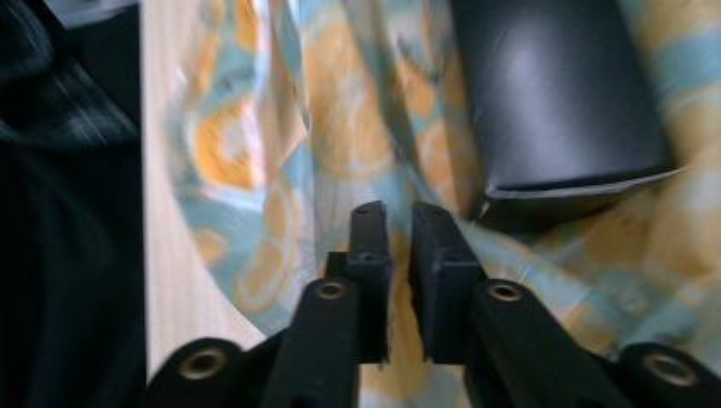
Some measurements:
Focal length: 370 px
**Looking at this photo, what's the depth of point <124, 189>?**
The estimated depth of point <124, 189> from the camera is 22.6 cm.

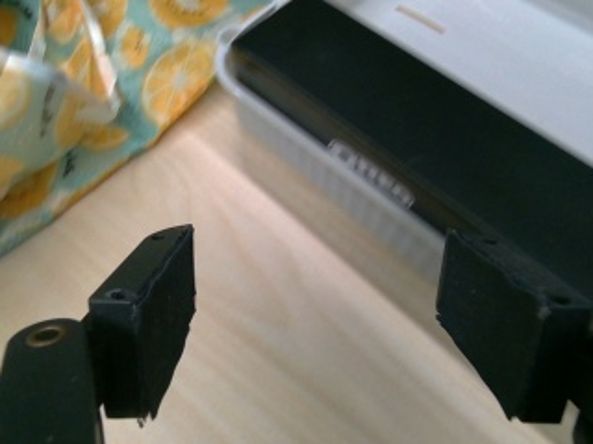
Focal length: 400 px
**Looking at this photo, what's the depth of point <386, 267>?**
The estimated depth of point <386, 267> from the camera is 18.4 cm.

